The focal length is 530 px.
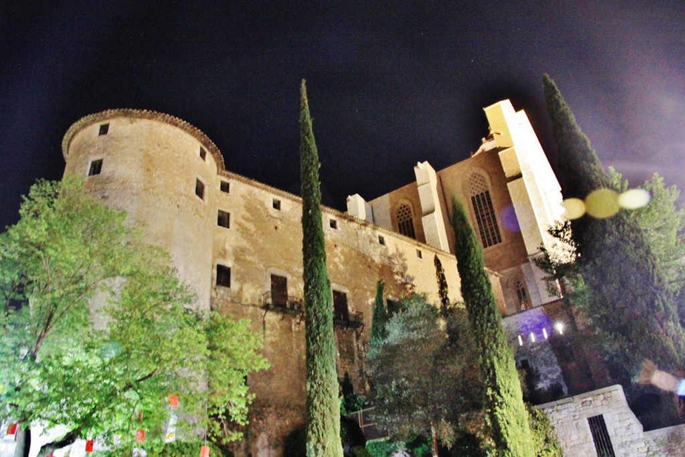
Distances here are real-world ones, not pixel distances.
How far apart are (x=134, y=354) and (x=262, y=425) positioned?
9.18 metres

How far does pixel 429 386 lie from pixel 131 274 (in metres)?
11.2

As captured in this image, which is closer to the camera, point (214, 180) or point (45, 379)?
point (45, 379)

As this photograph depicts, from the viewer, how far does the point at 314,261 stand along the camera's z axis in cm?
1727

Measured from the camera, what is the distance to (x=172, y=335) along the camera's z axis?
41.8ft

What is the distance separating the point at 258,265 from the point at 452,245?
19849 millimetres

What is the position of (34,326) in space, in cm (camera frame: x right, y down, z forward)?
(-692, 221, 1195)

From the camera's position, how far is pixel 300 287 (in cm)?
2439

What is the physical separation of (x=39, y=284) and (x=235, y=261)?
1021cm

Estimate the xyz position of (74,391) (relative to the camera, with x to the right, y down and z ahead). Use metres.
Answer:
(-5.48, 3.34, 10.88)

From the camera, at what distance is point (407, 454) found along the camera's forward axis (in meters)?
18.7

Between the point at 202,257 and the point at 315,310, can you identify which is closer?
the point at 315,310

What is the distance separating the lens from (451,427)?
17.8 metres

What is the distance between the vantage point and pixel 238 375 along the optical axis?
1334 cm

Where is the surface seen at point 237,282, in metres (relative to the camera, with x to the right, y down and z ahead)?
(-4.43, 2.28, 22.33)

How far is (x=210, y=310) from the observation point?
2067 centimetres

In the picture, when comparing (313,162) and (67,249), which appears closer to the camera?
(67,249)

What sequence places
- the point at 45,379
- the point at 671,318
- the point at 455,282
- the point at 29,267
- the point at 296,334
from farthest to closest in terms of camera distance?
the point at 455,282 > the point at 296,334 > the point at 671,318 > the point at 29,267 > the point at 45,379

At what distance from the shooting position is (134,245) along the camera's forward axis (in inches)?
698

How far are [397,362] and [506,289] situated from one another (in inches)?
730

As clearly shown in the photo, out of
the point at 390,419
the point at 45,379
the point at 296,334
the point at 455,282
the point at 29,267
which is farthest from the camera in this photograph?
the point at 455,282

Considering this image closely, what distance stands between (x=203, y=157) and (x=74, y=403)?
1455cm

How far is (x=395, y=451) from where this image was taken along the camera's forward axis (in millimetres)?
18891
